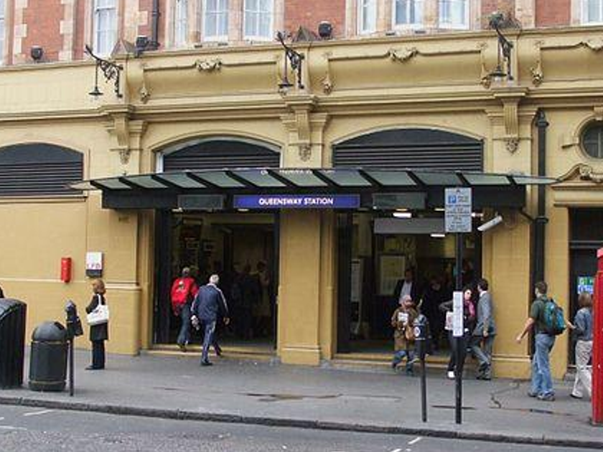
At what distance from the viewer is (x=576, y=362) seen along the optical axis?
49.1ft

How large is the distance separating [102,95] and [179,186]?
298 cm

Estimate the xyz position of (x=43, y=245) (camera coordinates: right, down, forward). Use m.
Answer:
(-5.44, 0.42, 20.95)

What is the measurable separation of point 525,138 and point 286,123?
455 centimetres

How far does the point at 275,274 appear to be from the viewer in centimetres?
2013

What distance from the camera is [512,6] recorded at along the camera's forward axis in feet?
58.1

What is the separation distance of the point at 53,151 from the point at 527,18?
1017 centimetres

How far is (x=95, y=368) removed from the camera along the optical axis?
1762 centimetres

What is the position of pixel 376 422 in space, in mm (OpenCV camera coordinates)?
(949, 2482, 12422)

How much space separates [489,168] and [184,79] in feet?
20.8

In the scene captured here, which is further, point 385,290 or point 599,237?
point 385,290

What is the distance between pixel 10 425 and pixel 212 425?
2465 millimetres

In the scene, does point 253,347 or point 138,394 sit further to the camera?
point 253,347

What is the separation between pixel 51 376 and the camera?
14.6 meters

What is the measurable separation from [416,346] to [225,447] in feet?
23.0

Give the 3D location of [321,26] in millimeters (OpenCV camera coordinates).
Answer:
(379, -3820, 18872)

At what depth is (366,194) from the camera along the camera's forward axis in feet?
58.7

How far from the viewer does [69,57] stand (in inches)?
828

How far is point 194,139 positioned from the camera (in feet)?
65.5

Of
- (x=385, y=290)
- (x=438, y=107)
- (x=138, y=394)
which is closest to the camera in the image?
(x=138, y=394)

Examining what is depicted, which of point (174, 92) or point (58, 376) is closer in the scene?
point (58, 376)

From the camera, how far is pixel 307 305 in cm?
1863

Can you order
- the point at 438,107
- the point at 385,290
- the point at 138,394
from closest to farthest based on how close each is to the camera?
the point at 138,394, the point at 438,107, the point at 385,290
